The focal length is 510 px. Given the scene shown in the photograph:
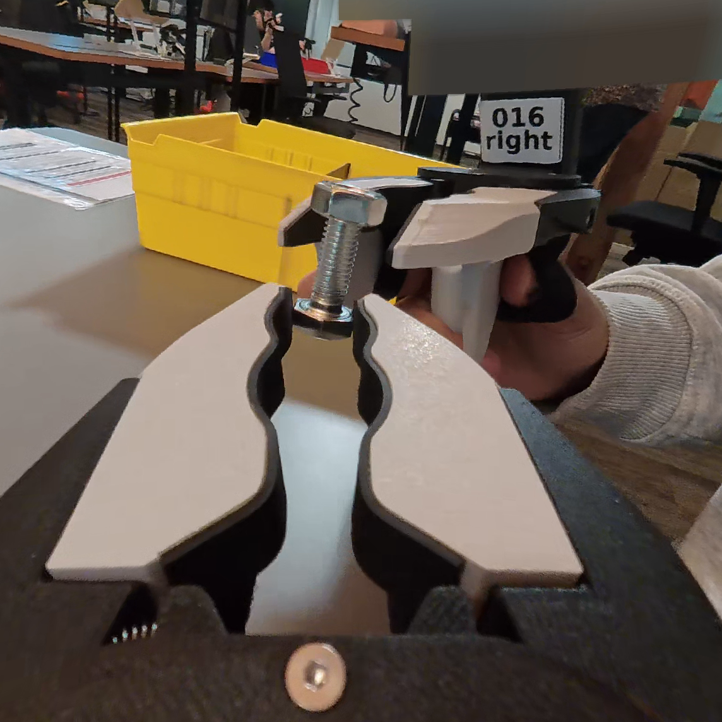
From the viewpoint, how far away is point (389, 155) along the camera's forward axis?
0.53m

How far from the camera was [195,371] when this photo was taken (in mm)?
95

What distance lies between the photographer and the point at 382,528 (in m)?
0.07

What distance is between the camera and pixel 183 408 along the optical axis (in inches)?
3.40

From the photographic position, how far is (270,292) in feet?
0.39

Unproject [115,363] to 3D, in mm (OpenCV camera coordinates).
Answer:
(-147, 1, 291)

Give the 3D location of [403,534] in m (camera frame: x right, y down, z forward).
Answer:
(0.005, 0.023, 0.070)

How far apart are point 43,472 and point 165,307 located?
12.03 inches

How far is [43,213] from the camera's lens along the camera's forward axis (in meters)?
0.46

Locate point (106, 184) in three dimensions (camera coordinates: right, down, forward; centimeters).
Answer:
(-30.3, -21.0, 56.9)

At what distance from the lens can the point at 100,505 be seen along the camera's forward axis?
0.07 m

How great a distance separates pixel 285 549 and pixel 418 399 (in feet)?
0.49

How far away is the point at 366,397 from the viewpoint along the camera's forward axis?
0.10 metres

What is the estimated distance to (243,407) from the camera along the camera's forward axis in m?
0.09
